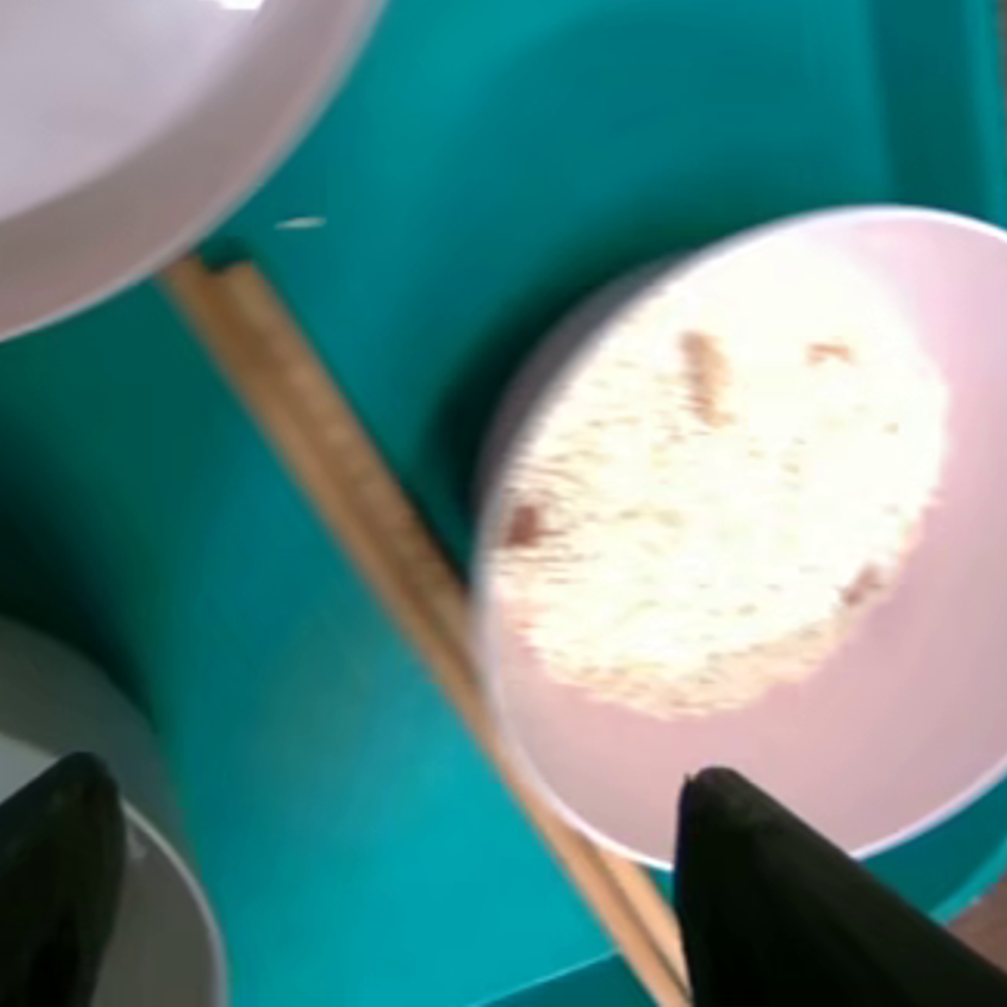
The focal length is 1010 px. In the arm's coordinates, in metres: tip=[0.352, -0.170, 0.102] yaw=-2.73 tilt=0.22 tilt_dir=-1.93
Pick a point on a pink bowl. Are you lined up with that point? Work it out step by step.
Pink bowl: pixel (881, 741)
Going straight down, the gripper lands at: (318, 475)
Offset right in the picture ≈ 0.110 m
Offset up in the picture ≈ -0.053 m
Picture right, in the arm's axes = (cos(yaw), sin(yaw)) = (cos(-2.73), sin(-2.73)) = (-0.916, -0.400)
Picture up, in the arm's axes = (-sin(yaw), cos(yaw)) = (0.400, -0.916)
Move = offset right × picture right + offset up × picture up = 0.110 × (-0.916, -0.400) + (-0.053) × (0.400, -0.916) = (-0.122, 0.005) m
New position = tip + move = (0.352, -0.170) + (-0.122, 0.005) = (0.230, -0.165) m
Distance to move = √((-0.122)² + 0.005²) = 0.122 m
Lined up (within 0.02 m)? 0.122 ≥ 0.02, so no
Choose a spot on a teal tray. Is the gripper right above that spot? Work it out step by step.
Teal tray: pixel (672, 63)
Going straight down, the gripper lands at: (318, 475)
Offset right in the picture ≈ 0.066 m
Offset up in the picture ≈ 0.074 m
Picture right, in the arm's axes = (cos(yaw), sin(yaw)) = (cos(-2.73), sin(-2.73)) = (-0.916, -0.400)
Picture up, in the arm's axes = (-sin(yaw), cos(yaw)) = (0.400, -0.916)
Move = offset right × picture right + offset up × picture up = 0.066 × (-0.916, -0.400) + 0.074 × (0.400, -0.916) = (-0.031, -0.094) m
New position = tip + move = (0.352, -0.170) + (-0.031, -0.094) = (0.321, -0.264) m
Distance to move = √((-0.031)² + (-0.094)²) = 0.099 m
Lined up (within 0.02 m)? 0.099 ≥ 0.02, so no
